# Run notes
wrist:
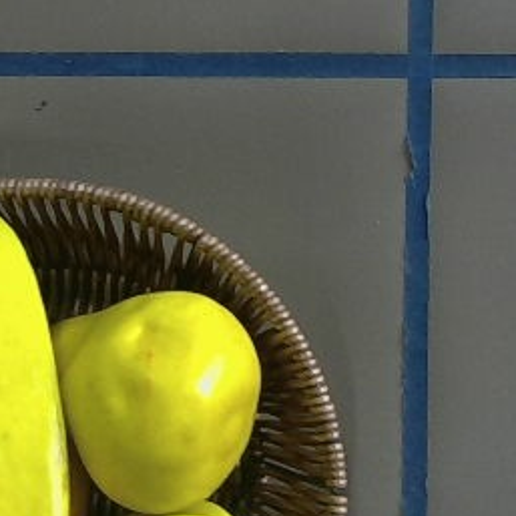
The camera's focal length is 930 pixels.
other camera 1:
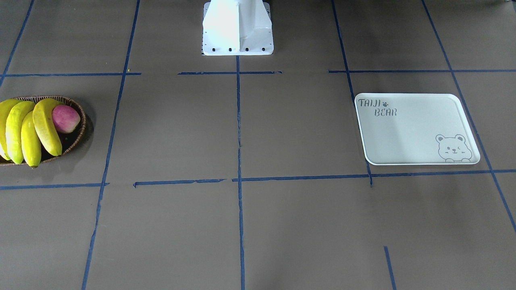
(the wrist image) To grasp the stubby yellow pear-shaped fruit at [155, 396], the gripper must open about 2.6 inches.
